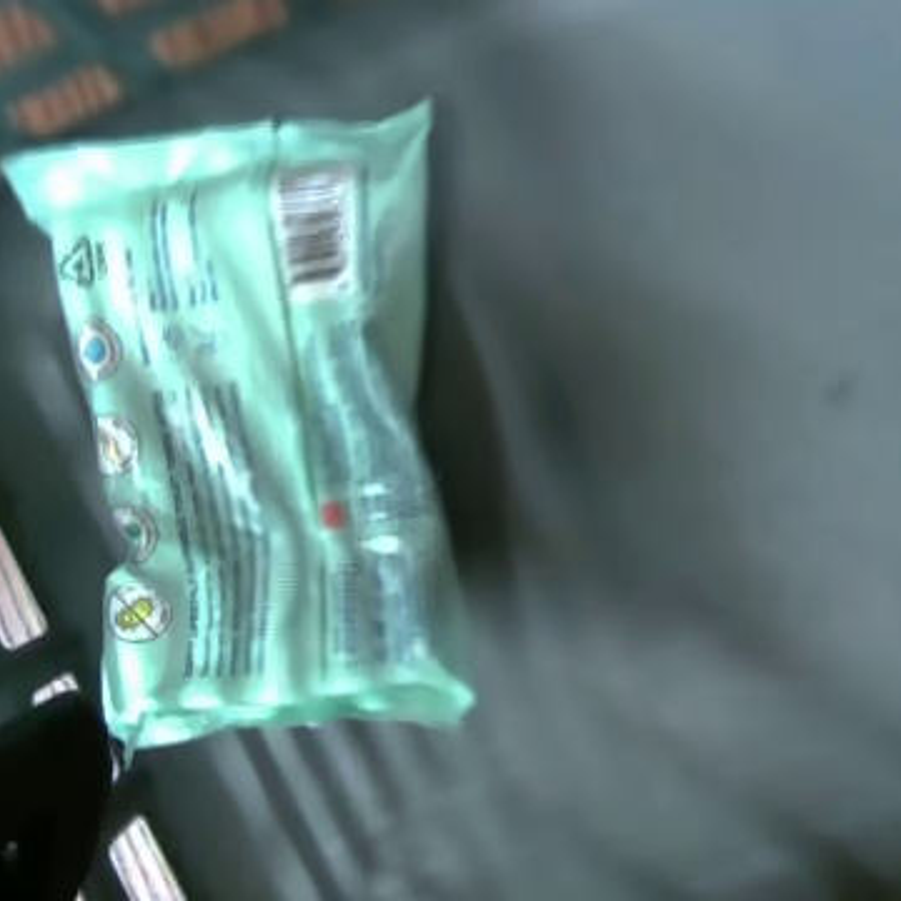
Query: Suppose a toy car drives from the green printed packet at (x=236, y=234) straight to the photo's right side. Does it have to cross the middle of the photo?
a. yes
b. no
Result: a. yes
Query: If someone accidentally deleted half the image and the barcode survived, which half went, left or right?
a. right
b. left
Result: a. right
